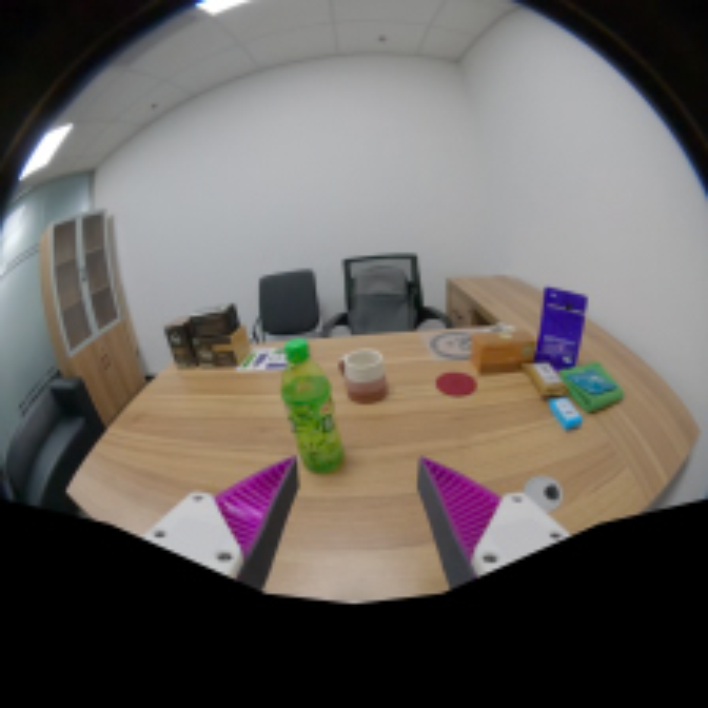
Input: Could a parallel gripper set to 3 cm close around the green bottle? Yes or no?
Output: no
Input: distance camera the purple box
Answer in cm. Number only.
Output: 50.5
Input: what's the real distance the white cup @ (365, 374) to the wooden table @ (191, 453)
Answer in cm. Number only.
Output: 36.8
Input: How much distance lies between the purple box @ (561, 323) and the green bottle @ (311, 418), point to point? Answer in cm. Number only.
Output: 57.6
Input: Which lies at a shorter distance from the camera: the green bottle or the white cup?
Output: green bottle
